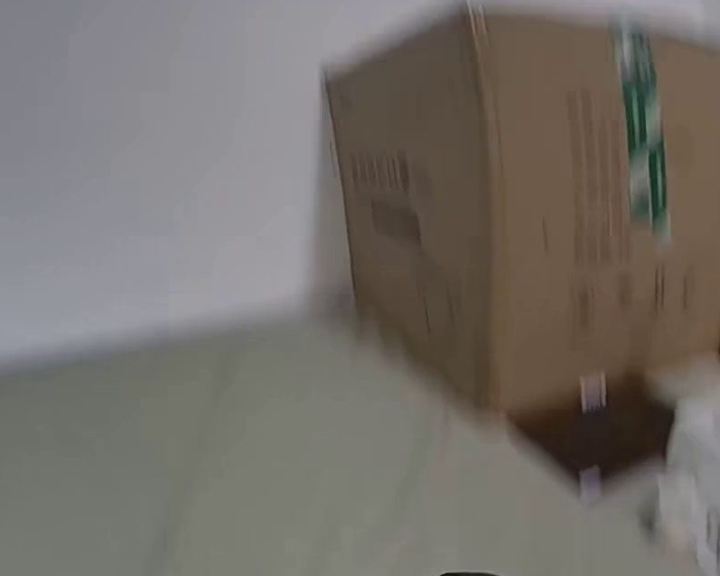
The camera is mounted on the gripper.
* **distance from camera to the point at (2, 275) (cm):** 94.2
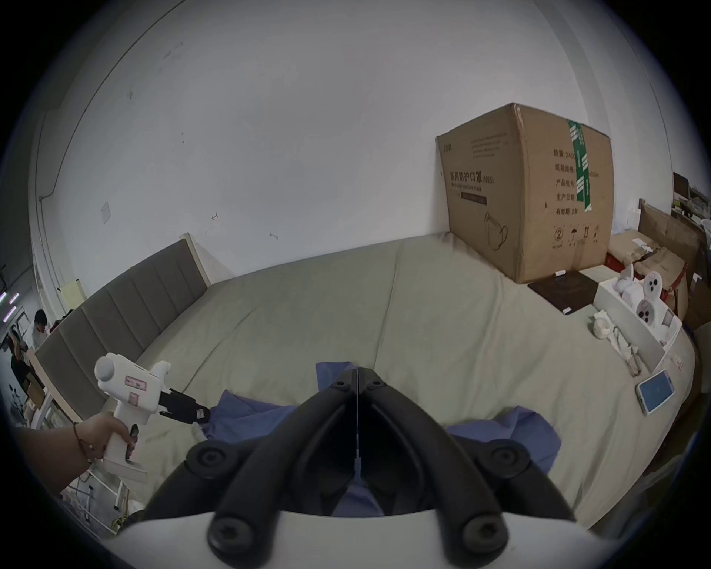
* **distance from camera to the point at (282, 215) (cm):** 101.9
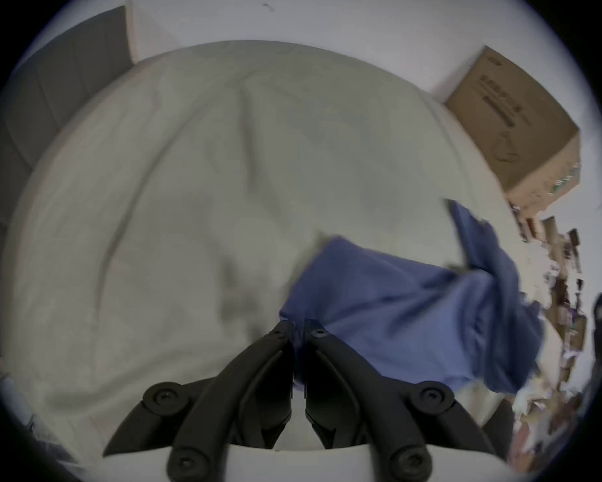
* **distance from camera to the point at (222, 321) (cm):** 11.3
